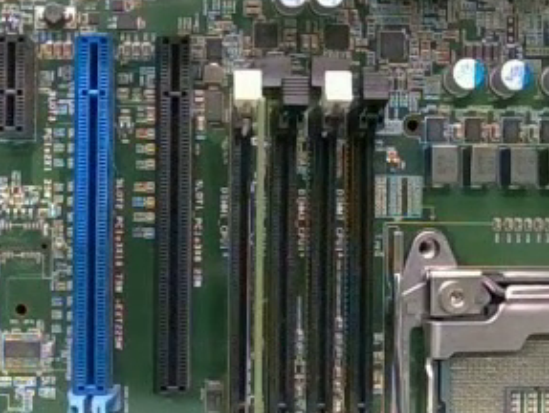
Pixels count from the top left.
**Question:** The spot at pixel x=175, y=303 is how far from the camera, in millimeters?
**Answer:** The depth is 194 mm.

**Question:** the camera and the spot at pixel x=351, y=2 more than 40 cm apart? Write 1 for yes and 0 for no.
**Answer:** 0

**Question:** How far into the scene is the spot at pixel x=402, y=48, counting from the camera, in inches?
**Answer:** Approximately 8.0 in.

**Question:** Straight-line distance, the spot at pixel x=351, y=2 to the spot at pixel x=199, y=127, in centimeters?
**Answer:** Roughly 5.2 cm in a straight line.

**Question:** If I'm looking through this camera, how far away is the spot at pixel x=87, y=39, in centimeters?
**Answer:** It's roughly 18.8 cm from the lens.

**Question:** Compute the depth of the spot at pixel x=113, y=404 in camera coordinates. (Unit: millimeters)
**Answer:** Depth: 188 mm.

